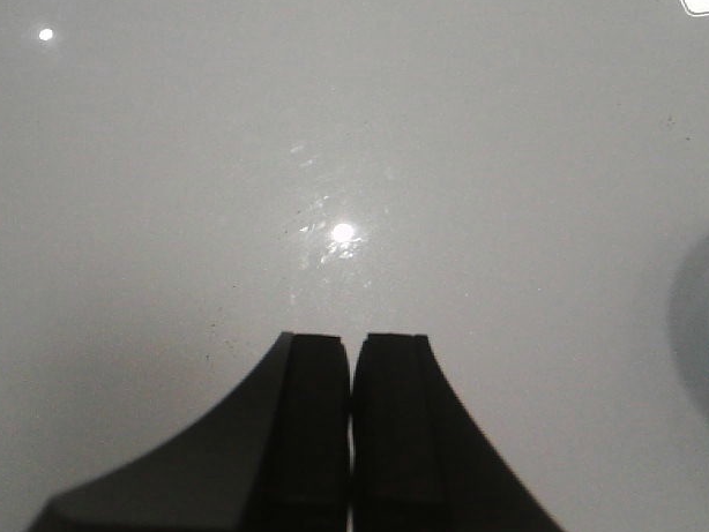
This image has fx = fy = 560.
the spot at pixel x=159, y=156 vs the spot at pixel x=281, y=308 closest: The spot at pixel x=281, y=308
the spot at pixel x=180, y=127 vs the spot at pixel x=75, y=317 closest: The spot at pixel x=75, y=317
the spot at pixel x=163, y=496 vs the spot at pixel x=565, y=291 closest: The spot at pixel x=163, y=496
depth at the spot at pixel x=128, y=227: 416 millimetres
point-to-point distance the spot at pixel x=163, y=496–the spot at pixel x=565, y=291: 334 millimetres
